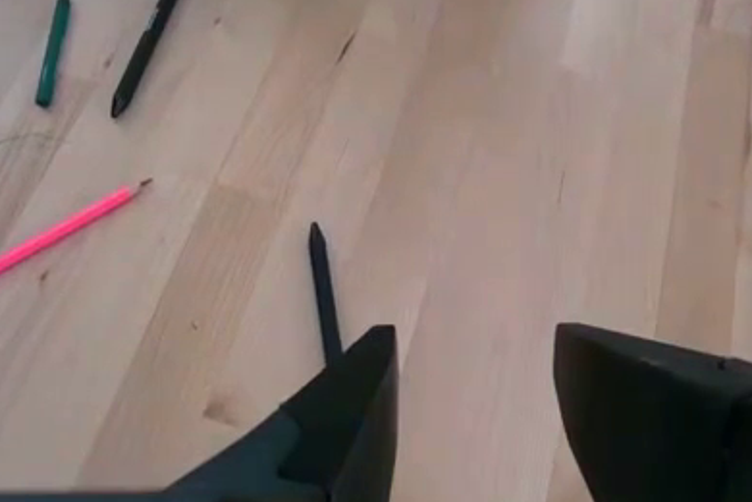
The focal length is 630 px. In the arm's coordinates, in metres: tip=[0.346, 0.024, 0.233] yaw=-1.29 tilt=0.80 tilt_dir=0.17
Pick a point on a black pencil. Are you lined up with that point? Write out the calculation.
Black pencil: pixel (324, 296)
Going straight down, the gripper lands at: (394, 483)
Gap right in the picture ≈ -0.042 m
Gap up in the picture ≈ 0.100 m
Picture right, in the arm's axes = (cos(yaw), sin(yaw)) = (cos(-1.29), sin(-1.29)) = (0.277, -0.961)
Picture up, in the arm's axes = (-sin(yaw), cos(yaw)) = (0.961, 0.277)
Move = gap right · picture right + gap up · picture up = -0.042 · (0.277, -0.961) + 0.100 · (0.961, 0.277) = (0.084, 0.068) m
Goal = tip + move = (0.346, 0.024) + (0.084, 0.068) = (0.430, 0.092) m
Length of the move = √(0.084² + 0.068²) = 0.108 m
Lined up (within 0.02 m)? 0.108 ≥ 0.02, so no
